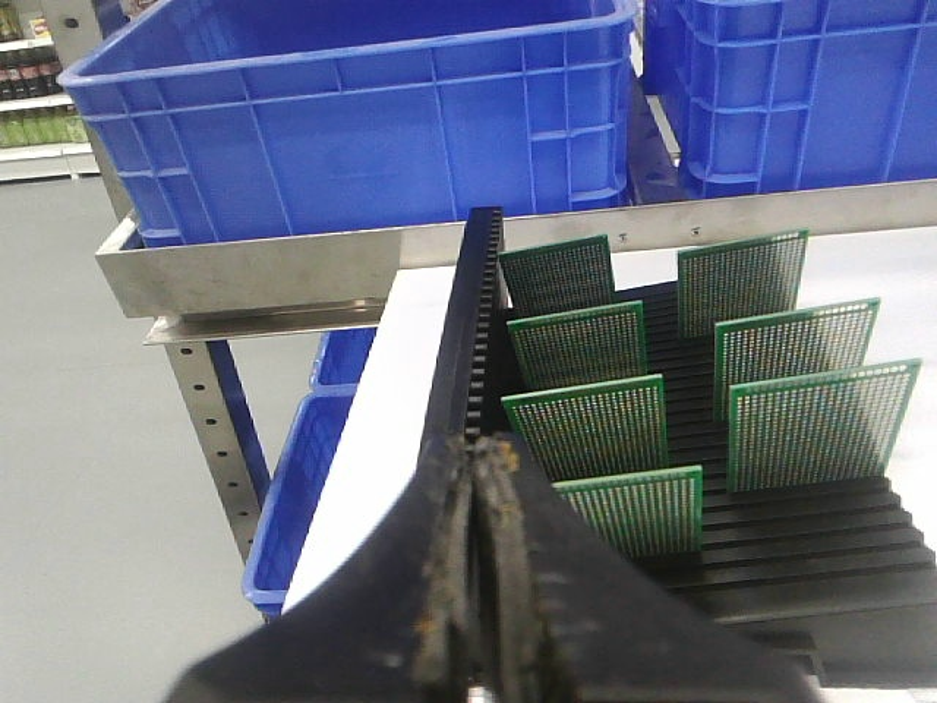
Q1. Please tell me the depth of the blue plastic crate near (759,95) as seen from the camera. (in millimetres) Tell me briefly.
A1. Looks like 523 millimetres.

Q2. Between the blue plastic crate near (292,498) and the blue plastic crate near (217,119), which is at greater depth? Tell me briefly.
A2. The blue plastic crate near (292,498) lies farther out.

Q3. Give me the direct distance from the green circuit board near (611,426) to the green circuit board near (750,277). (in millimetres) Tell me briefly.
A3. approx 132 millimetres

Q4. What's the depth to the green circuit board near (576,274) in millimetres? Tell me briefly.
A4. I'd say 402 millimetres.

